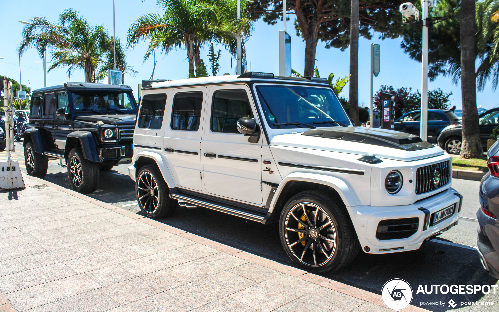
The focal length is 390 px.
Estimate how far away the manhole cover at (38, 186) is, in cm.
862.5
